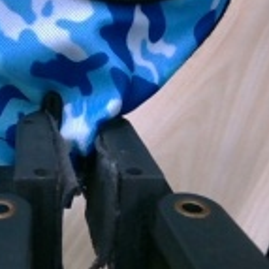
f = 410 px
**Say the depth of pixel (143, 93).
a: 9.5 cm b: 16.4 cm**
a

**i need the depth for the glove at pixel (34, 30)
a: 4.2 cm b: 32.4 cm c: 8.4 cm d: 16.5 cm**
c

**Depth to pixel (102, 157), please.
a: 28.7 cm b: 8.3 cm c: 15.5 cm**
b

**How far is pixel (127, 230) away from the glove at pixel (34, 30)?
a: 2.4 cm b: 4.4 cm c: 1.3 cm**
b

